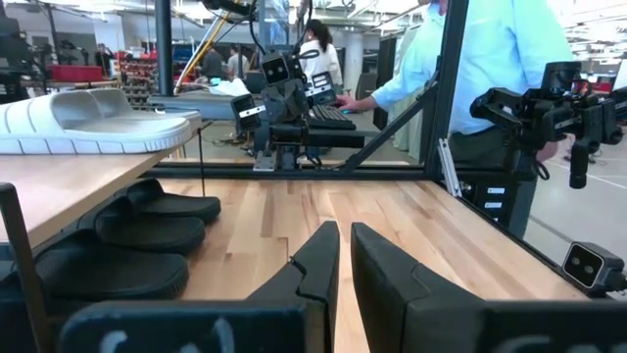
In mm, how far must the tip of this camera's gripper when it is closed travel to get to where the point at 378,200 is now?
543

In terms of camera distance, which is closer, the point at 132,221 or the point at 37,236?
the point at 37,236

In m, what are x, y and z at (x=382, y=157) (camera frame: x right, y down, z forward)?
(0.179, -0.060, 0.857)

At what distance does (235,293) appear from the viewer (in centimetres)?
37.1

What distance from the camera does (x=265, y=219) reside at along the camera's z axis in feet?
1.80

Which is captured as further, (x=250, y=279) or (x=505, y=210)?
(x=505, y=210)

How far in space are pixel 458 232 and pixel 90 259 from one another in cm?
52.9

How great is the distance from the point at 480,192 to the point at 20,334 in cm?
90.2

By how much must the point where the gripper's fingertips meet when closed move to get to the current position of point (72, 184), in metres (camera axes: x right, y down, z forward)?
(-0.217, -0.015, 0.158)

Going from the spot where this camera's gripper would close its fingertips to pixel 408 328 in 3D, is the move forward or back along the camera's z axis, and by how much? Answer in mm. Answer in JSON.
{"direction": "back", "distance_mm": 52}

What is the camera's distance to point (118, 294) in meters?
0.32

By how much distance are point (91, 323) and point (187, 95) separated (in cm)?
117.1

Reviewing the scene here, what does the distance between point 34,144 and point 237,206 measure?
12.17 inches

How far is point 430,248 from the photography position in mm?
478

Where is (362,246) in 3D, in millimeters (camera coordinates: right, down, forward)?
(13, 18, 86)

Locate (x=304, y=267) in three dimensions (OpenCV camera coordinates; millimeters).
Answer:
(-3, 20, 71)

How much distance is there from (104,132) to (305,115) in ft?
1.48

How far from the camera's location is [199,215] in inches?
19.91

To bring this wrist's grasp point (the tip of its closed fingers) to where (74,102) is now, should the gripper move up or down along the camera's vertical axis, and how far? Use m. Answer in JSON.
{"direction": "up", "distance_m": 0.113}

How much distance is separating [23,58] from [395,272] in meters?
4.61

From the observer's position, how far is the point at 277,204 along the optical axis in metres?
0.61

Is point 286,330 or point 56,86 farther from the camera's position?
point 56,86

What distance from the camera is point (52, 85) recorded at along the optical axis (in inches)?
138.31

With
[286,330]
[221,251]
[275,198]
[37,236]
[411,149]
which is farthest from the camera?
[411,149]

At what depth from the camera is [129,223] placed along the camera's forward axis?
45.6cm

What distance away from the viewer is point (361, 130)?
105.0 cm

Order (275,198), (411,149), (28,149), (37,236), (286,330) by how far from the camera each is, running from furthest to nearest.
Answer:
(411,149), (275,198), (28,149), (37,236), (286,330)
